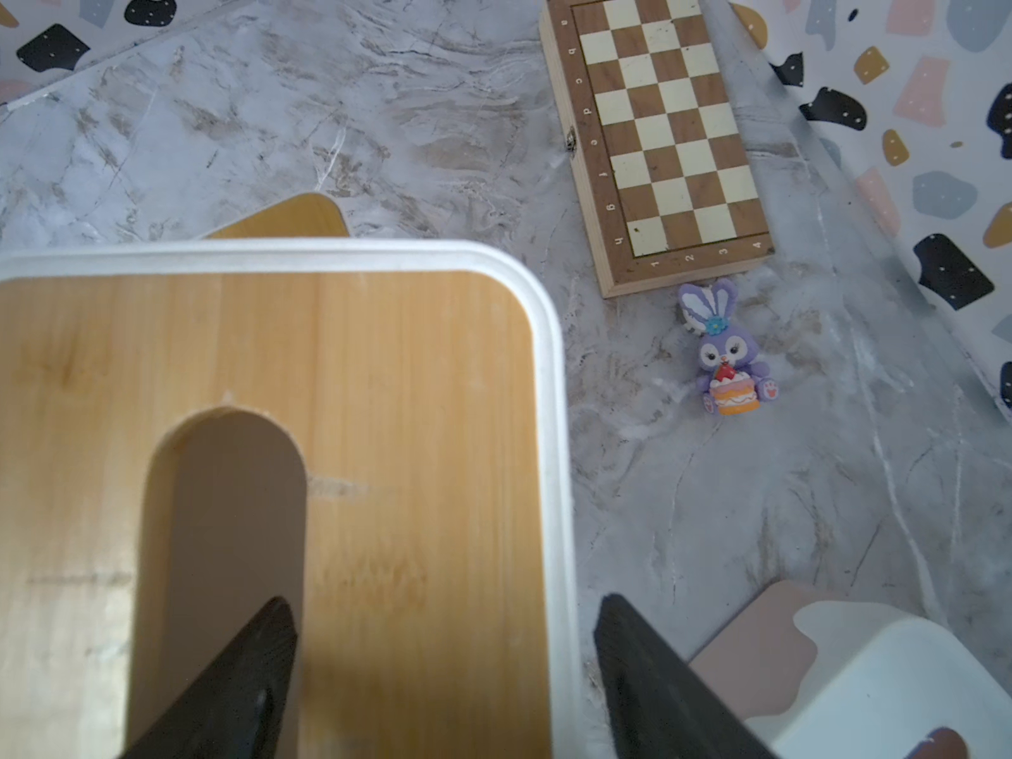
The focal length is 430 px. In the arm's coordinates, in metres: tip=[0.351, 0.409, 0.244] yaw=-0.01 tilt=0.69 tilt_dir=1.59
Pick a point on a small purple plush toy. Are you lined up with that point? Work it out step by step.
Small purple plush toy: pixel (736, 383)
Where the gripper would land if it went straight down: (454, 524)
Error right in the picture ≈ 0.189 m
Error up in the picture ≈ 0.091 m
Picture right, in the arm's axes = (cos(yaw), sin(yaw)) = (cos(-0.01), sin(-0.01)) = (1.000, -0.010)
Picture up, in the arm's axes = (-sin(yaw), cos(yaw)) = (0.010, 1.000)
Move = error right × picture right + error up × picture up = 0.189 × (1.000, -0.010) + 0.091 × (0.010, 1.000) = (0.190, 0.089) m
New position = tip + move = (0.351, 0.409) + (0.190, 0.089) = (0.541, 0.498) m
Length of the move = √(0.190² + 0.089²) = 0.210 m
Lined up (within 0.02 m)? 0.210 ≥ 0.02, so no
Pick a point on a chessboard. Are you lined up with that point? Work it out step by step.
Chessboard: pixel (668, 198)
Where the gripper would land if it went straight down: (454, 524)
Error right in the picture ≈ 0.158 m
Error up in the picture ≈ 0.222 m
Picture right, in the arm's axes = (cos(yaw), sin(yaw)) = (cos(-0.01), sin(-0.01)) = (1.000, -0.010)
Picture up, in the arm's axes = (-sin(yaw), cos(yaw)) = (0.010, 1.000)
Move = error right × picture right + error up × picture up = 0.158 × (1.000, -0.010) + 0.222 × (0.010, 1.000) = (0.160, 0.220) m
New position = tip + move = (0.351, 0.409) + (0.160, 0.220) = (0.511, 0.629) m
Length of the move = √(0.160² + 0.220²) = 0.272 m
Lined up (within 0.02 m)? 0.272 ≥ 0.02, so no
